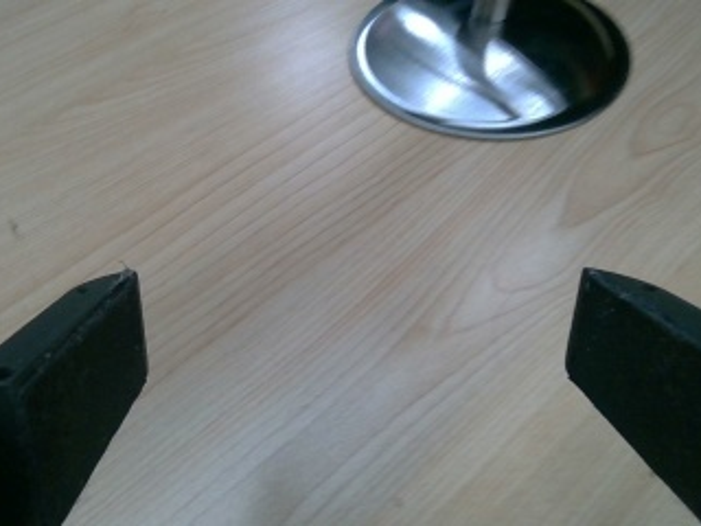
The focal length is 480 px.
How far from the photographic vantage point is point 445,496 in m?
0.15

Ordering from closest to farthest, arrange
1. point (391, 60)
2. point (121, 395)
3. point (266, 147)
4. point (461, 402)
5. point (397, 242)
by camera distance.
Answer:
point (121, 395)
point (461, 402)
point (397, 242)
point (266, 147)
point (391, 60)

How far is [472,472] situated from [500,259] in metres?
0.08

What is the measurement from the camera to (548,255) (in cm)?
19.9

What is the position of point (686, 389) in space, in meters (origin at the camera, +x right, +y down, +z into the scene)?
(0.049, 0.018, 0.074)

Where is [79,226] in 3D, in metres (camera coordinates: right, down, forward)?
(-0.129, -0.017, 0.215)

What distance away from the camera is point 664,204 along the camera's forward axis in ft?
0.69

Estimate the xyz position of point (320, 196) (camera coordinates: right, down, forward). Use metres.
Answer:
(-0.014, -0.031, 0.220)

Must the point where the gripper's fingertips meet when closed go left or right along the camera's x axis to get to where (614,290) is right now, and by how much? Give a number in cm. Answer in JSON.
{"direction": "right", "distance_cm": 4.7}

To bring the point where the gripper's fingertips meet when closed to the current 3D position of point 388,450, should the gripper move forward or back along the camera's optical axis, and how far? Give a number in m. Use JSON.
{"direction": "forward", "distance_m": 0.046}

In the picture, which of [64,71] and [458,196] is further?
[64,71]

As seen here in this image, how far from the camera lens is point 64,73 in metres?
0.28

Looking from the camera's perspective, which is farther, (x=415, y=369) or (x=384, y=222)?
(x=384, y=222)

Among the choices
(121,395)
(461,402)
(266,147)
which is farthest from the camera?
(266,147)

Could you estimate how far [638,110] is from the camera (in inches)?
9.54

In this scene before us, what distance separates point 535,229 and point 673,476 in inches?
5.49

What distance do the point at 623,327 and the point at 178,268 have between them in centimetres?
16.7

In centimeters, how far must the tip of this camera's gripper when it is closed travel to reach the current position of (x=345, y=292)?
7.8

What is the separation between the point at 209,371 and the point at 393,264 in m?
0.09

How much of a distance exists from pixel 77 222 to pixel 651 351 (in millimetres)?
226

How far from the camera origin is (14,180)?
9.11 inches

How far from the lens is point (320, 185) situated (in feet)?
0.73

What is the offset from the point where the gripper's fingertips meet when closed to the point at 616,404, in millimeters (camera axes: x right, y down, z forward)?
(48, 18, -25)

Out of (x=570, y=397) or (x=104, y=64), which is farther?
(x=104, y=64)

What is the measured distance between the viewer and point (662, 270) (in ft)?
0.64

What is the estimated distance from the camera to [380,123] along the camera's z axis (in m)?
0.24

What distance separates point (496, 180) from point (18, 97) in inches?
10.92
